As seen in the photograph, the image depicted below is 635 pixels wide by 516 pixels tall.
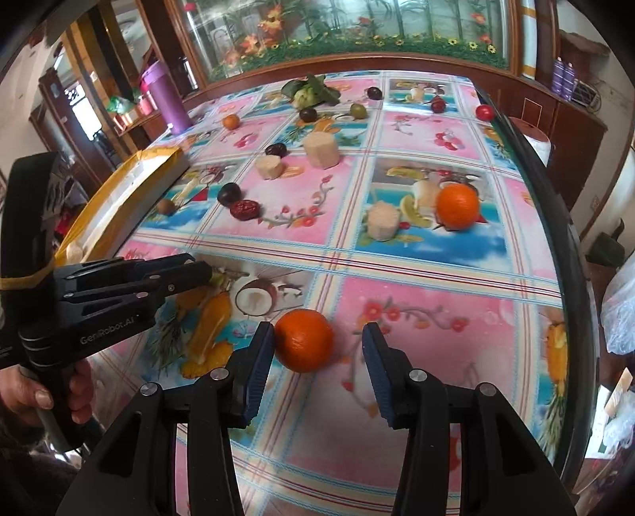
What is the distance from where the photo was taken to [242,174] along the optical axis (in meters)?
0.271

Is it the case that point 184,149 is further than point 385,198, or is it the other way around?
point 184,149

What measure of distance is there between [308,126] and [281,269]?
0.818 ft

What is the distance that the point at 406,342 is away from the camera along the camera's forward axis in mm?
131

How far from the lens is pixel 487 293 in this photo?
0.134 metres

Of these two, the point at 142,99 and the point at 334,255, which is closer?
the point at 334,255

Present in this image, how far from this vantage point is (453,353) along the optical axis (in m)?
0.120

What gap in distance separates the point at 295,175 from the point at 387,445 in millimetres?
248

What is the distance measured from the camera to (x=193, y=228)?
0.769 ft

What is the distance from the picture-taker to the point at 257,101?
460mm

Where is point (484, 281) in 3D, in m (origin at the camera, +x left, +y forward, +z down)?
(-0.117, 0.140, 0.011)

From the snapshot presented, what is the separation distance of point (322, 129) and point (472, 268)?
0.870ft

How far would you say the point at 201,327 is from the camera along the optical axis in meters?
0.164

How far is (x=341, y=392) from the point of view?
122 mm

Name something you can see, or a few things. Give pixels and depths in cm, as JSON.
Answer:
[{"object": "cream chunk", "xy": [382, 220], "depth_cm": 16.5}]

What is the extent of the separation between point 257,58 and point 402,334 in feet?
4.975

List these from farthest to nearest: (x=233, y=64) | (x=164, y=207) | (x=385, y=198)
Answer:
(x=233, y=64) → (x=164, y=207) → (x=385, y=198)

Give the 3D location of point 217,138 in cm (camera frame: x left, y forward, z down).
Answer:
(18.1, 37.9, -23.3)
